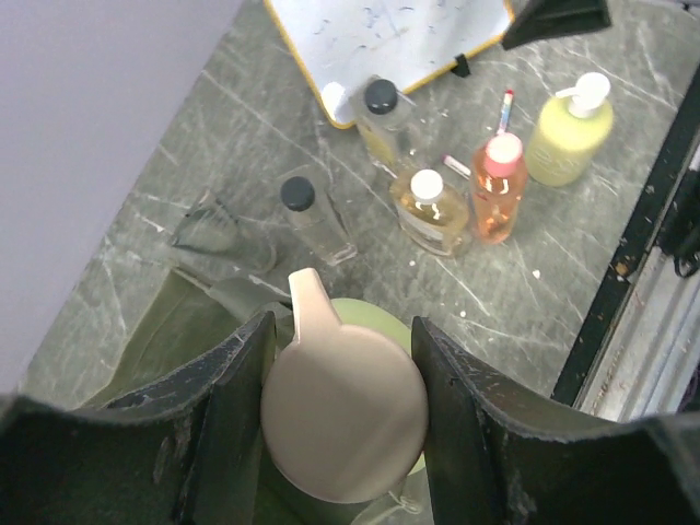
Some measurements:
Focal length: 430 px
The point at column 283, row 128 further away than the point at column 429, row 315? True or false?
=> true
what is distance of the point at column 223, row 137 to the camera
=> about 70.0 cm
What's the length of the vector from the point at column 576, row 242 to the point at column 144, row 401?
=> about 57.7 cm
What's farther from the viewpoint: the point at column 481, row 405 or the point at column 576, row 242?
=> the point at column 576, row 242
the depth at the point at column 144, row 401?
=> about 7.6 cm
